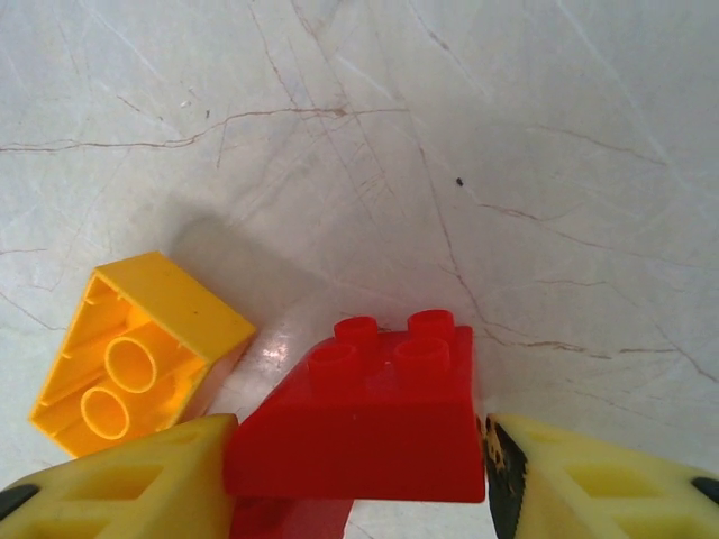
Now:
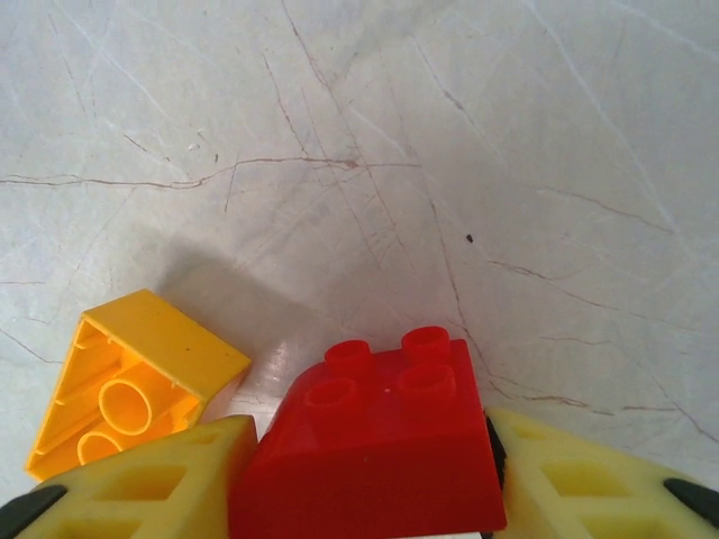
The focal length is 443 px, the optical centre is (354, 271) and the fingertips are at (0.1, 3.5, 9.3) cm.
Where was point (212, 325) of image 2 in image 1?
[211, 283]
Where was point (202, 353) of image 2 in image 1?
[209, 317]
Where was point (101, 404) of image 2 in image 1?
[107, 361]
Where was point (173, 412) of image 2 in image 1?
[177, 374]
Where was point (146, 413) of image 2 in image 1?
[151, 372]
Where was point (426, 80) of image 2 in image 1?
[410, 21]
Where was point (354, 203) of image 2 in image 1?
[343, 152]
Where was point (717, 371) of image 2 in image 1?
[715, 307]
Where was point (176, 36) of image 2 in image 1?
out of view
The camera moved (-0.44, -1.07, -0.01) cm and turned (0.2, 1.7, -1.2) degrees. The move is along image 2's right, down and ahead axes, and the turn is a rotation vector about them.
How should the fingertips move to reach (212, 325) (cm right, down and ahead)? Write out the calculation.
In image 1: (211, 283)
Lens distortion: small
Without the rotation = (211, 283) rotated by (-0.2, -1.7, 1.2) degrees = (196, 282)
Disparity in y = 282 - 325 = -43 px
Pixels from centre = 282 - 271 = 11 px
Depth = (focal length · move down - pixels from centre · move ahead) / disparity = (443 · (-1.07) - 11 · (-0.01)) / (-43) = (-474.01 - (-0.11)) / (-43) = -473.9 / (-43) = 11.0 cm
Right of the camera = (x - centre x) · depth / focal length = (212 - 354) · 11.0 / 443 = -3.5 cm
Down from the camera = (y - centre y) · depth / focal length = (325 - 271) · 11.0 / 443 = 1.3 cm
From the fingertips = (right, down, depth) - fingertips = (-3.5, 1.3, 11.0) - (0.1, 3.5, 9.3) = (-3.6, -2.2, 1.7) cm
Is that point where the fingertips would close? no
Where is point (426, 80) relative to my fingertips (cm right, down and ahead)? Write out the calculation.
In image 1: (410, 21)
Lens distortion: small
Without the rotation = (410, 21) rotated by (-0.2, -1.7, 1.2) degrees = (402, 25)
Disparity in y = 25 - 80 = -55 px
Pixels from centre = 25 - 271 = -246 px
Depth = (focal length · move down - pixels from centre · move ahead) / disparity = (443 · (-1.07) - (-246) · (-0.01)) / (-55) = (-474.01 - 2.46) / (-55) = -476.47 / (-55) = 8.7 cm
Right of the camera = (x - centre x) · depth / focal length = (426 - 354) · 8.7 / 443 = 1.4 cm
Down from the camera = (y - centre y) · depth / focal length = (80 - 271) · 8.7 / 443 = -3.8 cm
From the fingertips = (right, down, depth) - fingertips = (1.4, -3.8, 8.7) - (0.1, 3.5, 9.3) = (1.3, -7.3, -0.6) cm
Is that point where the fingertips would close? no
